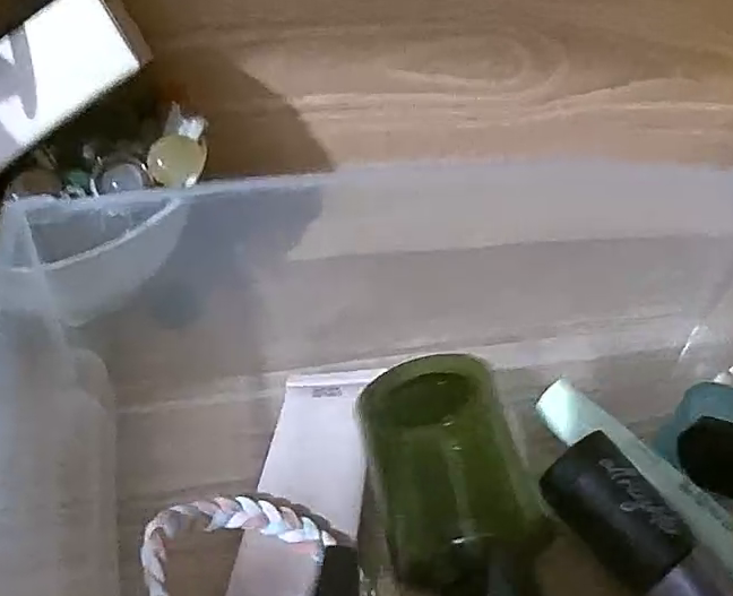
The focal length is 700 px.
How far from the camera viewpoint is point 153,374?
0.745 ft

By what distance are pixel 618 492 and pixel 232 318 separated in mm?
127

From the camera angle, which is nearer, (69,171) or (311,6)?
(69,171)

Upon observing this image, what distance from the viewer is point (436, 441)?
0.169 metres

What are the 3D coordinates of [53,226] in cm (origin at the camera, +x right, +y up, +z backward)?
(-8.7, 2.2, -18.0)

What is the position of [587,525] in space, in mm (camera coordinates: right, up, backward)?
(61, -62, -178)

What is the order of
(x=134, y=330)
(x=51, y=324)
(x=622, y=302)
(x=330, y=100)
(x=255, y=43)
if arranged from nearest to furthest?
(x=51, y=324)
(x=134, y=330)
(x=622, y=302)
(x=255, y=43)
(x=330, y=100)

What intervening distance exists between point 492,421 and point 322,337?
0.080 meters

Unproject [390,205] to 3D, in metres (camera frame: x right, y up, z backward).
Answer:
(0.007, 0.027, -0.202)

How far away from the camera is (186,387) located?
0.229 m

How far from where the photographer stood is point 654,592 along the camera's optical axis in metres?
0.164

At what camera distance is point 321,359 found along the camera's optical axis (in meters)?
0.241

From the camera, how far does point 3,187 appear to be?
21.0cm

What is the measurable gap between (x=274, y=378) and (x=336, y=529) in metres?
0.070

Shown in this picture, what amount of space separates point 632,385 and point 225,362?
0.485ft

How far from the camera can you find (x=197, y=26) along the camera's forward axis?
26.4cm

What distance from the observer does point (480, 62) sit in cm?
30.3

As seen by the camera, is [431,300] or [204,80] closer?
[431,300]

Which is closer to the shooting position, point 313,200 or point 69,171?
point 313,200

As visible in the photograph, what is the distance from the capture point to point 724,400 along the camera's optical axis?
0.697 ft

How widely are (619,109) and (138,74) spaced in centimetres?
23.0

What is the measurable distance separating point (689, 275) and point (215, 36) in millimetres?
212

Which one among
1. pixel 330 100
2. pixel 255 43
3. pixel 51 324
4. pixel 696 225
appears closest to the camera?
pixel 51 324
